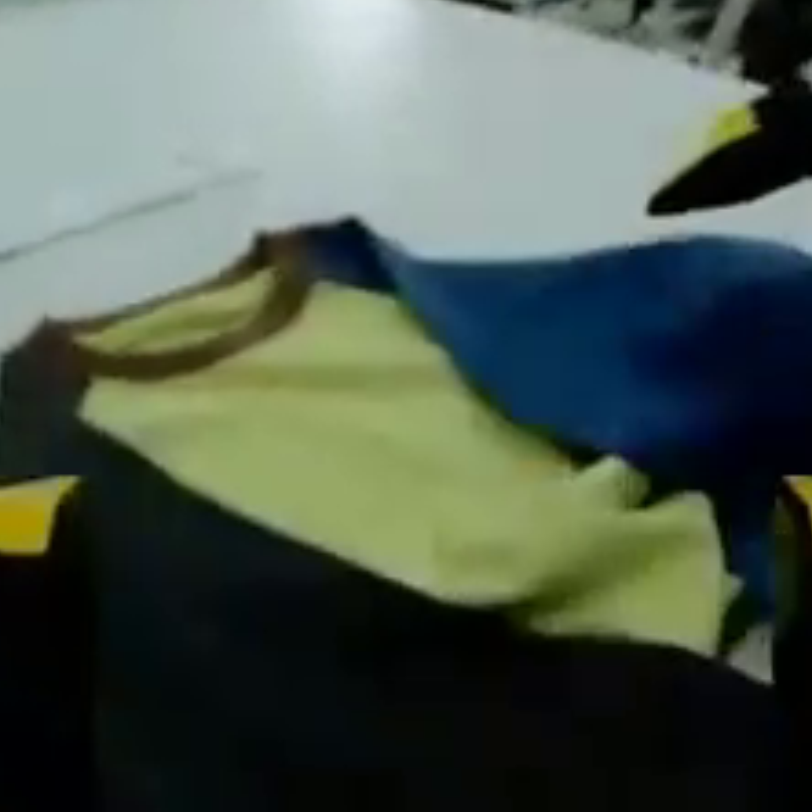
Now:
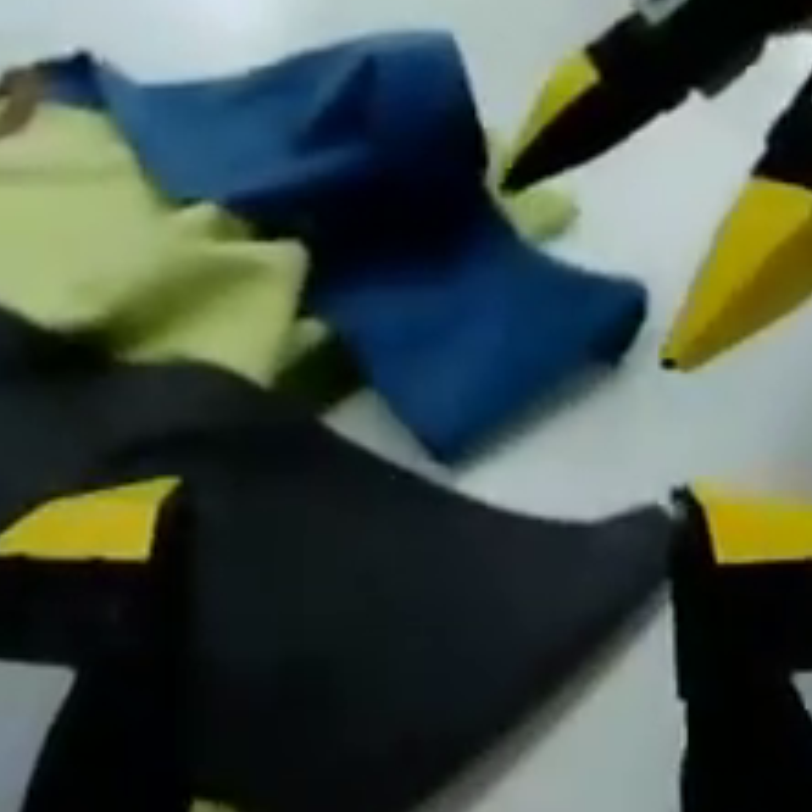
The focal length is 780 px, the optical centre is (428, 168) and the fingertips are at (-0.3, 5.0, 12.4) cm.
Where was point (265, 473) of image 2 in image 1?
[710, 761]
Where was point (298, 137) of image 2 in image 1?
[647, 355]
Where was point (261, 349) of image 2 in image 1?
[702, 623]
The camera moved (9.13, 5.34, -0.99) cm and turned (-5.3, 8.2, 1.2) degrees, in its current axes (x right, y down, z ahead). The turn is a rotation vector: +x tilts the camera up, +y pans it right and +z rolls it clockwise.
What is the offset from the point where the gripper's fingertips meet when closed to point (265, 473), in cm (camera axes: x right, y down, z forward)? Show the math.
In image 1: (710, 761)
Lens distortion: too large to triangulate
Estimated depth ≈ 16.8 cm
Right of the camera ≈ -3.8 cm
Down from the camera ≈ 7.1 cm
From the fingertips = (right, down, depth) − fingertips = (-3.8, 7.1, 16.8) − (-0.3, 5.0, 12.4) = (-3.5, 2.1, 4.4) cm
Would closing now pinch that exact spot? no
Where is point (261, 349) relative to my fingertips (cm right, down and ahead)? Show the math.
In image 1: (702, 623)
Lens distortion: too large to triangulate
Estimated depth ≈ 19.6 cm
Right of the camera ≈ -4.3 cm
Down from the camera ≈ 4.7 cm
From the fingertips = (right, down, depth) − fingertips = (-4.3, 4.7, 19.6) − (-0.3, 5.0, 12.4) = (-4.0, -0.3, 7.2) cm
Would closing now pinch that exact spot? no
